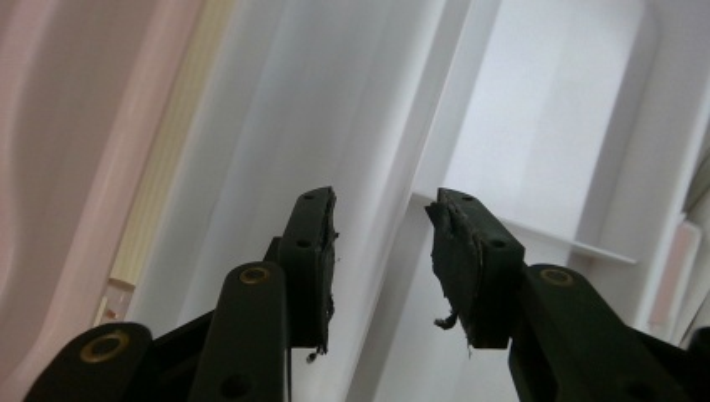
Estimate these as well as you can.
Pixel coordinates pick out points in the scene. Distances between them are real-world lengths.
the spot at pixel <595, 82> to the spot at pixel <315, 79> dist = 108 millimetres
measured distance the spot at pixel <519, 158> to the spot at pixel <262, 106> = 105 millimetres
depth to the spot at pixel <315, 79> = 149 millimetres
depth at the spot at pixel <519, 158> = 139 millimetres
